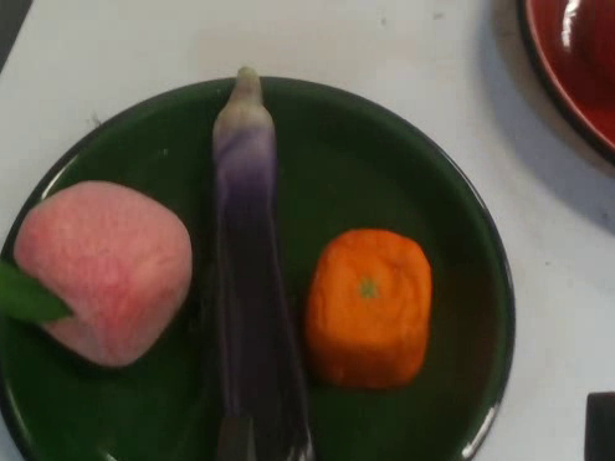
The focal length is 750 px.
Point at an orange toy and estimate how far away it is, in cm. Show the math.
Position in the image: (369, 307)
Edges: (362, 388), (375, 228)
Span in pixels = sqrt((375 - 362)^2 + (388 - 228)^2) = 161 px
True span ≈ 7.0 cm
Distance = focal length * true span / span in pixels = 750 * 7.0 / 161 = 32.6 cm
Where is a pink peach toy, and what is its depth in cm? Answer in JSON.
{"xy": [102, 271], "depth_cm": 29.3}
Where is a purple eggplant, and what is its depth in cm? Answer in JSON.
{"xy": [252, 310], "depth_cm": 32.0}
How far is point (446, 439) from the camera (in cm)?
31.3
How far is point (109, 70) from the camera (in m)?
0.395
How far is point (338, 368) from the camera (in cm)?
31.6
